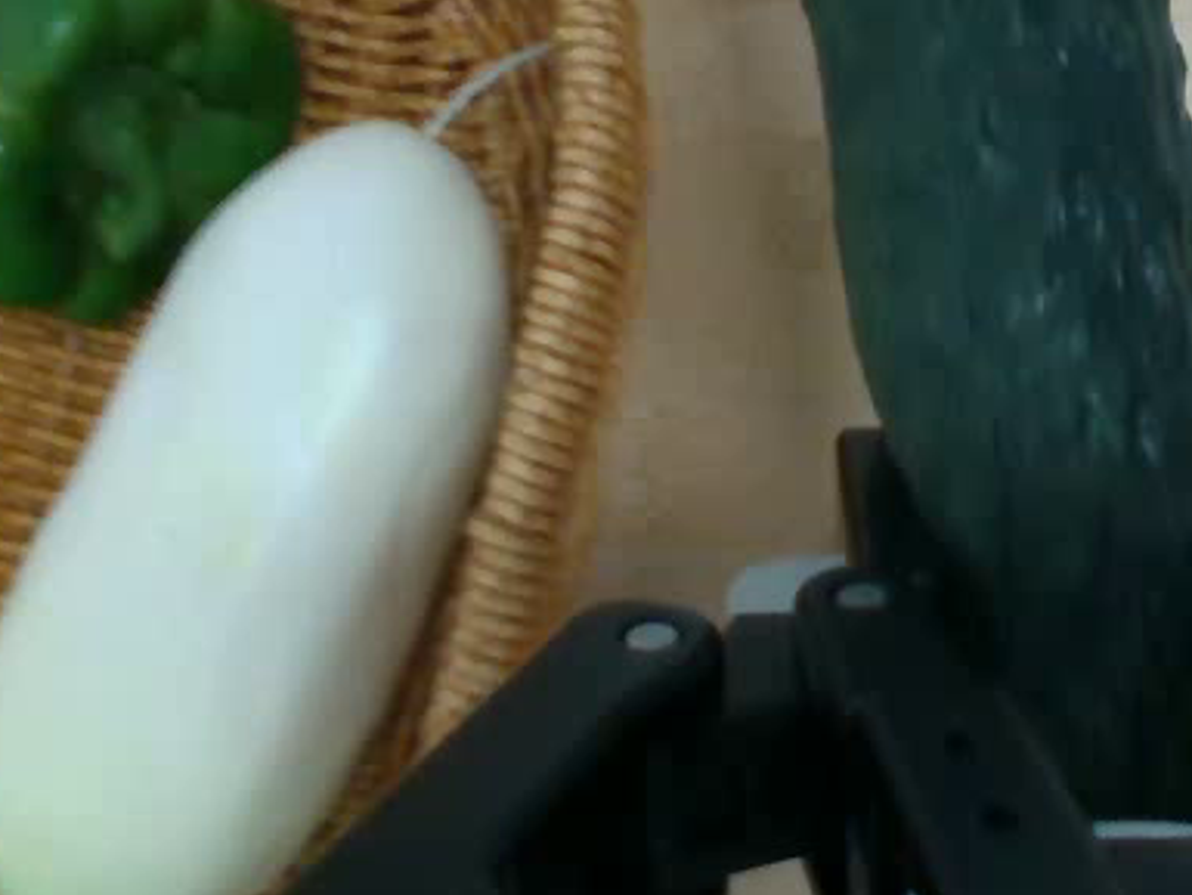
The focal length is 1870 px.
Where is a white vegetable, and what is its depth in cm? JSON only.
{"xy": [255, 537], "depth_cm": 28.1}
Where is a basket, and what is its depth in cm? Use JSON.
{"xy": [574, 106], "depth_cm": 27.2}
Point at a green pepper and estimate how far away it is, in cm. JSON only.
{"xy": [23, 54], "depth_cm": 29.4}
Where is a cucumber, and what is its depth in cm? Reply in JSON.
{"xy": [995, 165], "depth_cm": 16.2}
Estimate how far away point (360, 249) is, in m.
0.291
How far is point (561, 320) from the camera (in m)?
0.270
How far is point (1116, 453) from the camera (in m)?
0.159
